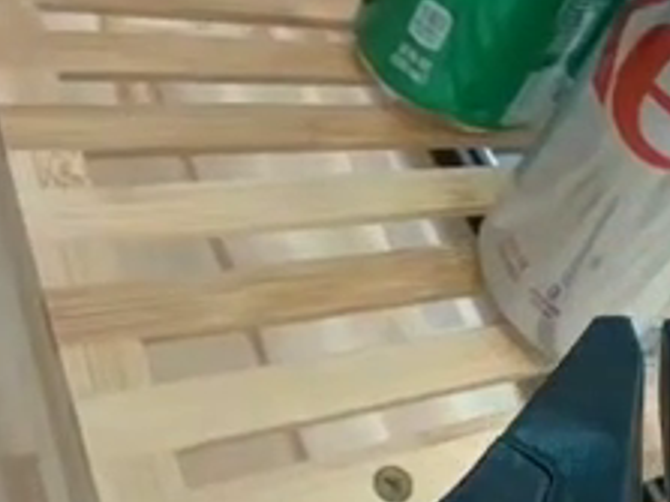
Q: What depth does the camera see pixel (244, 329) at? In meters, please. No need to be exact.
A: 0.23 m.
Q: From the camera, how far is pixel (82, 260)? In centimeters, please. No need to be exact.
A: 23 cm.
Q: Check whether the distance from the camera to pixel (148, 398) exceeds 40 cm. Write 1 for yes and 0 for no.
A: 0
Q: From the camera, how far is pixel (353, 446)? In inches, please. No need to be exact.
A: 9 in.
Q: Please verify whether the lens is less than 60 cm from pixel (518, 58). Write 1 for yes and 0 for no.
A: 1
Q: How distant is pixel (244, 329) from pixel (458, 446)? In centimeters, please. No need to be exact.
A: 5 cm.
